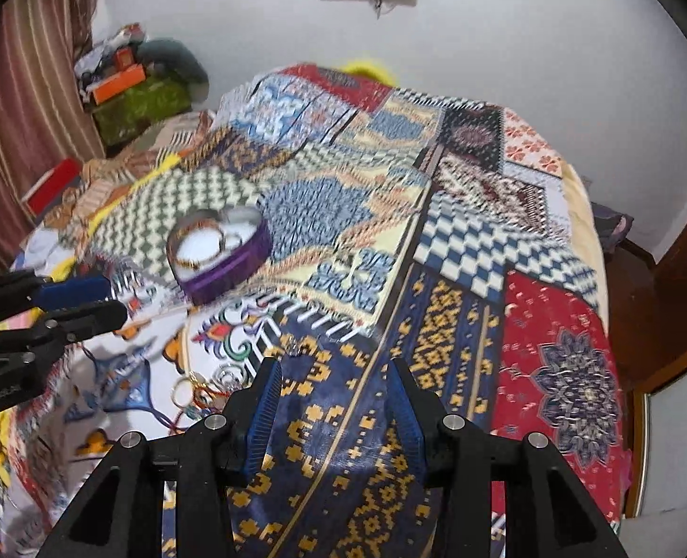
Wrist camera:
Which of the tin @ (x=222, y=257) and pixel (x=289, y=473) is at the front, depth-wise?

Looks like pixel (x=289, y=473).

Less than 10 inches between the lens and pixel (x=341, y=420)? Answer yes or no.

yes

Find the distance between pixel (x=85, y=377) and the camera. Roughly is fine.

I'd estimate 7 inches.

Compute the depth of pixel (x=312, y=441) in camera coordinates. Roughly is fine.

Around 5 inches.

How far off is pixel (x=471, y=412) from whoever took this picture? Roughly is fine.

Roughly 6 inches from the viewpoint.

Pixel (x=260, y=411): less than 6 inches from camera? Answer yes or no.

yes

